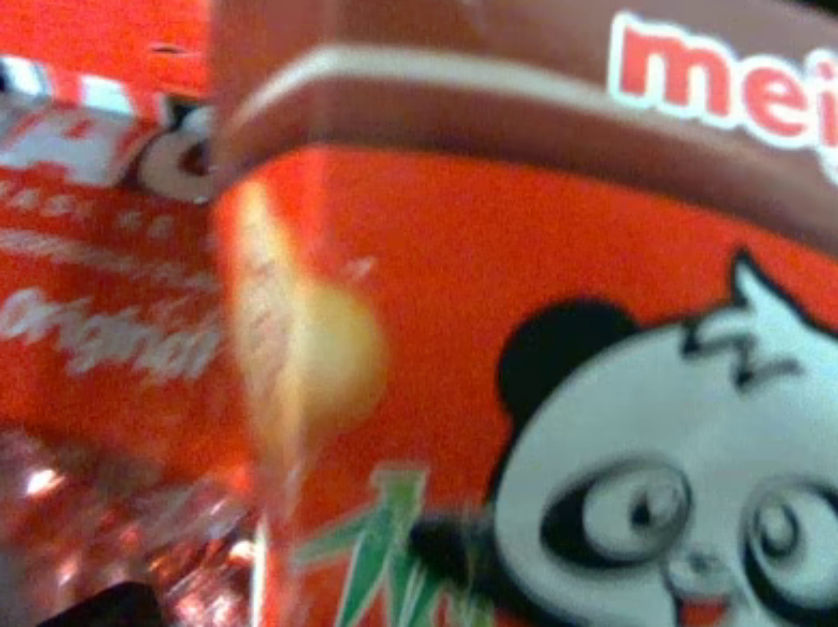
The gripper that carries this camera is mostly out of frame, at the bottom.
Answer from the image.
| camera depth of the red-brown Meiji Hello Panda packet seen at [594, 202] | 61 millimetres |
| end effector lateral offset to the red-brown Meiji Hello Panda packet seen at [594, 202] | Right: 11 millimetres |
